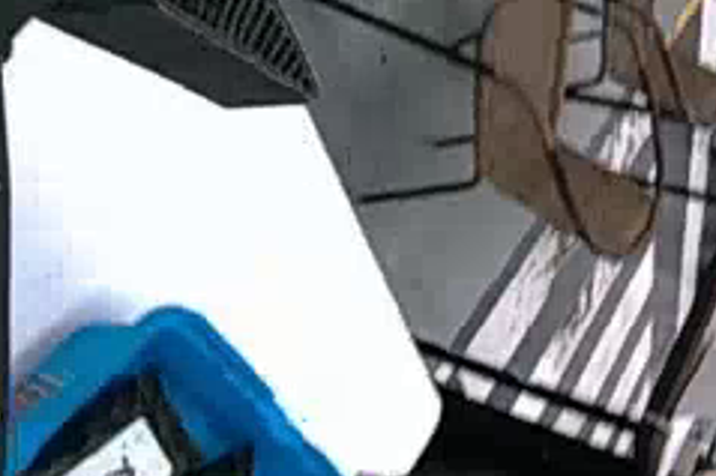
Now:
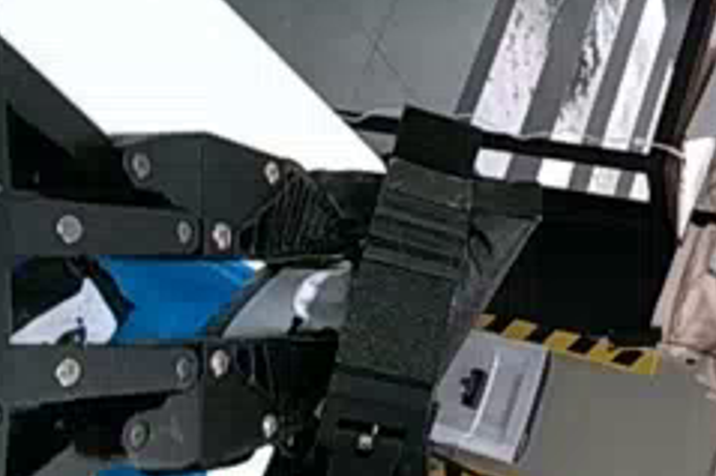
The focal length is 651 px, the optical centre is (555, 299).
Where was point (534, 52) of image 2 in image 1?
[538, 292]
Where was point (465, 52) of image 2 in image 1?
[481, 283]
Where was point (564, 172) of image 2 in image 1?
[539, 405]
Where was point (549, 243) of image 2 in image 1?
[525, 475]
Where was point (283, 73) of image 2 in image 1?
[399, 328]
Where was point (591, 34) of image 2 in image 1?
[589, 283]
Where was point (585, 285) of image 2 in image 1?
out of view
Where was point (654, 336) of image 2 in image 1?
out of view
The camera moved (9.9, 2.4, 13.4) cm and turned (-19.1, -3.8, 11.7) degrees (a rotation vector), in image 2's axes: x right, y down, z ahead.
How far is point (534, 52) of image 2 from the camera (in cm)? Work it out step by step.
Same point in image 1: (538, 292)
Lens distortion: small
Without the rotation = (538, 292) rotated by (19.1, 3.8, -11.7) degrees = (557, 67)
Disparity in x = 557 − 534 = 23 px
Pixels from centre = 557 − 555 = 2 px
Depth = (focal length × move right − pixels from centre × move ahead) / disparity = (651 × 9.9 − 2 × 13.4) / 23 = (6444.9 − 26.8) / 23 = 6418.1 / 23 = 279.0 cm
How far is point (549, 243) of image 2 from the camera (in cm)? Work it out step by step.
Same point in image 1: (525, 475)
Lens distortion: small
Without the rotation = (525, 475) rotated by (19.1, 3.8, -11.7) degrees = (582, 253)
Disparity in x = 582 − 549 = 33 px
Pixels from centre = 582 − 555 = 27 px
Depth = (focal length × move right − pixels from centre × move ahead) / disparity = (651 × 9.9 − 27 × 13.4) / 33 = (6444.9 − 361.8) / 33 = 6083.1 / 33 = 184.3 cm
